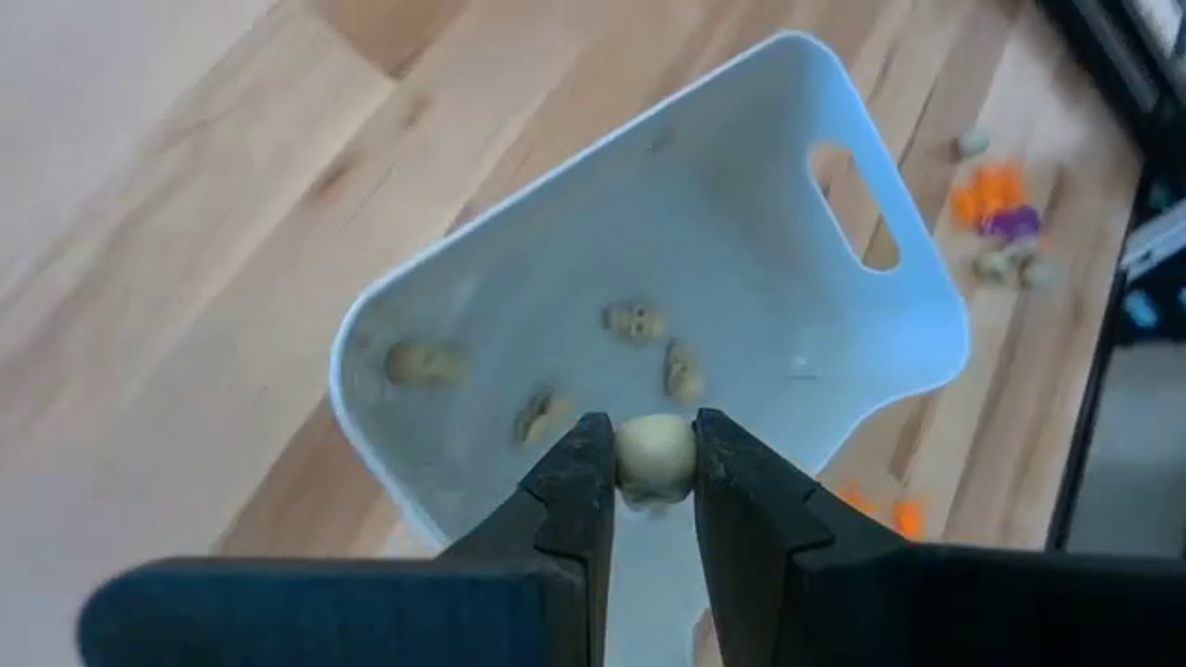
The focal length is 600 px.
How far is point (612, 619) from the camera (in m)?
0.237
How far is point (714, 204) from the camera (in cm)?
26.9
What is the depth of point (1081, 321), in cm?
42.2
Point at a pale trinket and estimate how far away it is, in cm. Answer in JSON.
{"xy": [653, 454], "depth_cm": 9.5}
